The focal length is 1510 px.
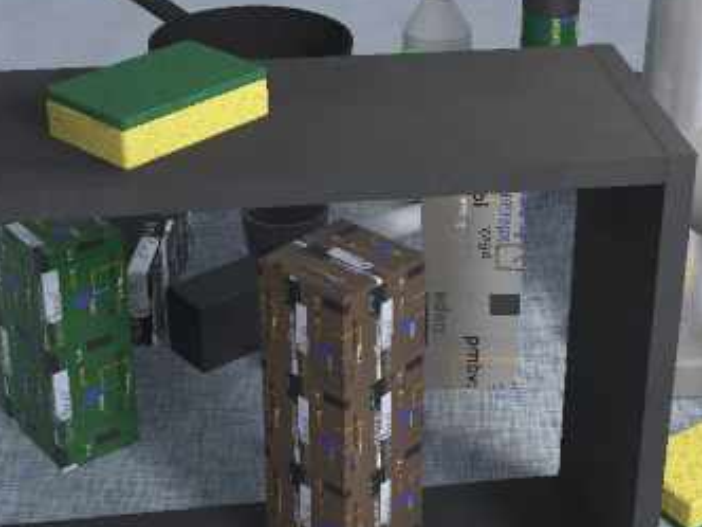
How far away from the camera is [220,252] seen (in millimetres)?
1339

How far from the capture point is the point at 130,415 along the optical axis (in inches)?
42.53

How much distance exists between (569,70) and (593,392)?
0.205 meters

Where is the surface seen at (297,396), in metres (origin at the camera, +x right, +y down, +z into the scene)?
(-0.031, 0.076, 0.879)

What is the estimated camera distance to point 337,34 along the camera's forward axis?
5.014 feet

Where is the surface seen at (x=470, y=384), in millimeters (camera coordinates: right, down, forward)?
(91, 91, 1146)

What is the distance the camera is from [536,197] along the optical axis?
143.0 cm

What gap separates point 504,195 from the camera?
1.067 m

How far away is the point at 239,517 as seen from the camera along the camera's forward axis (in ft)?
3.264

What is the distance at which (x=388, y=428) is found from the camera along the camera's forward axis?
35.08 inches

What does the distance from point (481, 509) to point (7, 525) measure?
0.304m

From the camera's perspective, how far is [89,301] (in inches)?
40.14

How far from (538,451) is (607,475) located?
177 mm

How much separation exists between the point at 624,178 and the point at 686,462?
33.5cm
